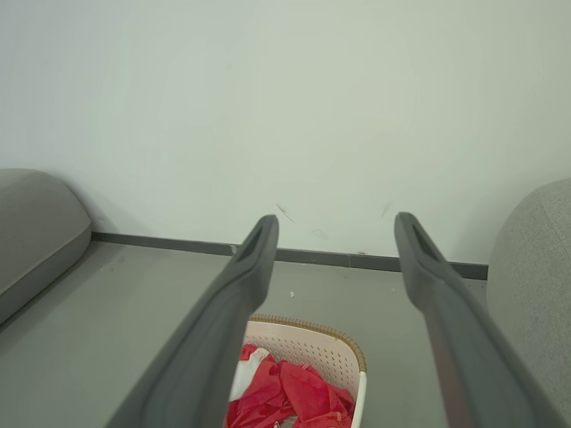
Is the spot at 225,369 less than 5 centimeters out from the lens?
no

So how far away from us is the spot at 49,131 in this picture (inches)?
around 36.9 inches

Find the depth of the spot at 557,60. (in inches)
around 14.0 inches

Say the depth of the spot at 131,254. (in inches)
around 42.4 inches

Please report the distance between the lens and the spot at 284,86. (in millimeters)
around 555 millimeters

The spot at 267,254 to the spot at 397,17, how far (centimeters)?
around 47.5 centimeters

